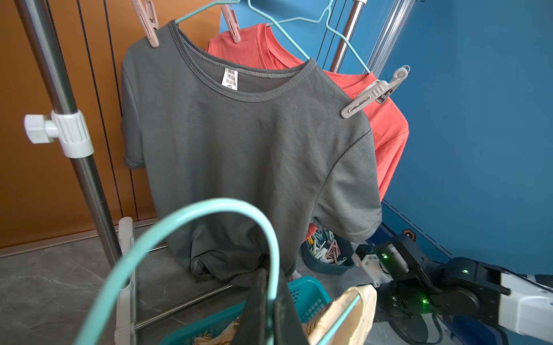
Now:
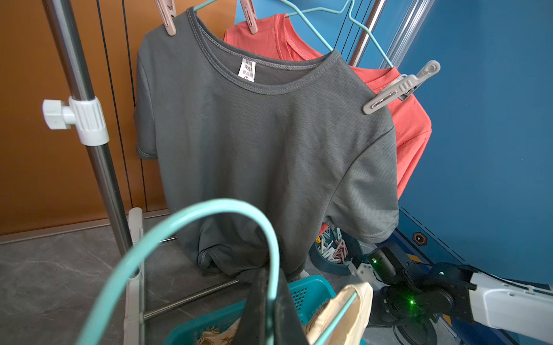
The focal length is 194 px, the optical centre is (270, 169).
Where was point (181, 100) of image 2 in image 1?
[167, 109]
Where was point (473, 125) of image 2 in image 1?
[453, 123]
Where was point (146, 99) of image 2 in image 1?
[132, 109]
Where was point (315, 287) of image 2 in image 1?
[307, 287]
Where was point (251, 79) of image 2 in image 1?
[234, 88]
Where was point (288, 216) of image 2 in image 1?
[277, 218]
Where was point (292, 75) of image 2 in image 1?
[273, 83]
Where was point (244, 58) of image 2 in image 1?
[227, 67]
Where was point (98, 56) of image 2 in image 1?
[83, 67]
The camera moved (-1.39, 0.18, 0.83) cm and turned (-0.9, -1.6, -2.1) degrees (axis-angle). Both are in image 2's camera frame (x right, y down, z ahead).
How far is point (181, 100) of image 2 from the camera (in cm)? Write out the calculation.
In image 1: (167, 109)
Lens distortion: small
Corrected for the turn = (167, 109) rotated by (0.9, 1.6, 2.1) degrees = (176, 103)
Shift in x = 176 − 181 = -5 px, too small to triangulate
Depth ≈ 31.7 cm
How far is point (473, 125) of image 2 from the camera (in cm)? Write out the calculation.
In image 1: (453, 123)
Lens distortion: small
Corrected for the turn = (453, 123) rotated by (0.9, 1.6, 2.1) degrees = (466, 126)
Shift in x = 466 − 473 = -7 px, too small to triangulate
Depth ≈ 54.6 cm
